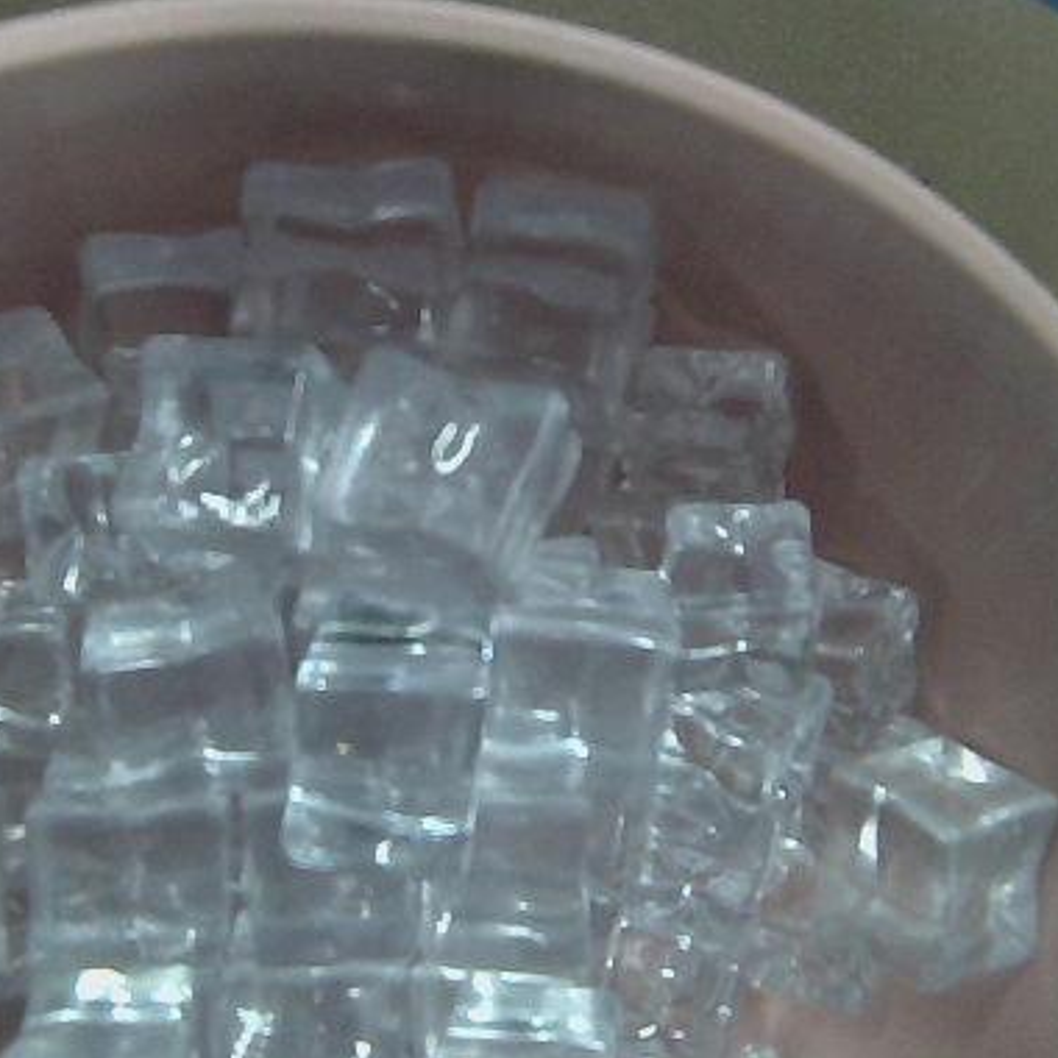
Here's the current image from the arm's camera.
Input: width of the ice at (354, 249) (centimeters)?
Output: 2.4 cm
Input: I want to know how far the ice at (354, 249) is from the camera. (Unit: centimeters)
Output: 14.7 cm
